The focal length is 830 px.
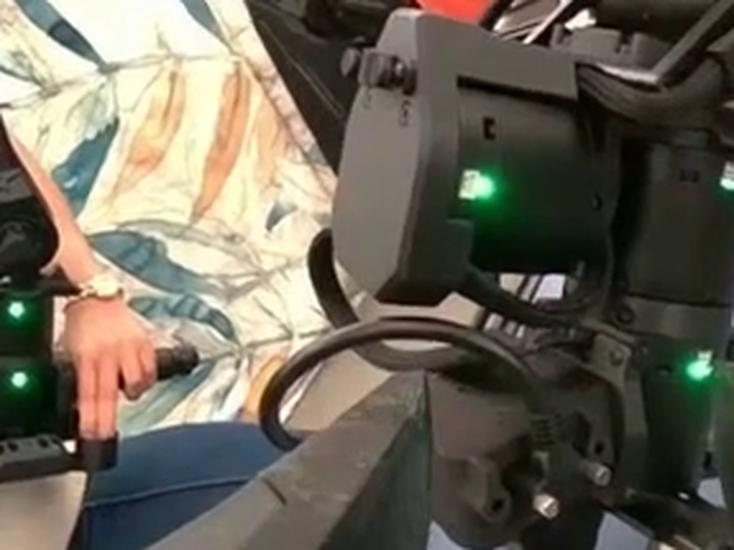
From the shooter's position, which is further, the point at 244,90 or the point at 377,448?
the point at 244,90

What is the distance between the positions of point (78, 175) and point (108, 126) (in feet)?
0.389

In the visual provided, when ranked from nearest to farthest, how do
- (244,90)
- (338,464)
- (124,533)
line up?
(338,464)
(124,533)
(244,90)

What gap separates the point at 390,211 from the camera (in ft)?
0.691

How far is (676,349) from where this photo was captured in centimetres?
23.6

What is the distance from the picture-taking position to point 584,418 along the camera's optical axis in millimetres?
228

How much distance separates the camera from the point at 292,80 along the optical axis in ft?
6.578

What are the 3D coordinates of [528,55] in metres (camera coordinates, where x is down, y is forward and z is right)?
(-0.059, 0.218, 0.043)

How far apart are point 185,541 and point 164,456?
2.418 ft

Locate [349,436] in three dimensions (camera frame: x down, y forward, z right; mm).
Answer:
(16, 85, -1)

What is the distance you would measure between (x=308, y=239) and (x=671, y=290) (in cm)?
185.4

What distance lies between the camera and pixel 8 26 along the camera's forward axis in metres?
1.730

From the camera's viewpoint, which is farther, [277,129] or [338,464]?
[277,129]

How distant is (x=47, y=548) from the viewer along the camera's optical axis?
0.681 m

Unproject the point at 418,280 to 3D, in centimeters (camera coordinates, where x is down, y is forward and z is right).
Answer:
(0.1, 20.9, 1.3)

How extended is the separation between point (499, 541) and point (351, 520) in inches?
6.67

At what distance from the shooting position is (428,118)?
202 mm

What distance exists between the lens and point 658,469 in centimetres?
24.3

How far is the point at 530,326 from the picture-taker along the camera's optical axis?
0.241m

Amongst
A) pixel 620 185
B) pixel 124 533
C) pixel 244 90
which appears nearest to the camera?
pixel 620 185

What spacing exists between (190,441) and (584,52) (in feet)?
2.054

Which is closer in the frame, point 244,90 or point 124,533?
point 124,533

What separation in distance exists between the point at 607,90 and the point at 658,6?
0.036 m
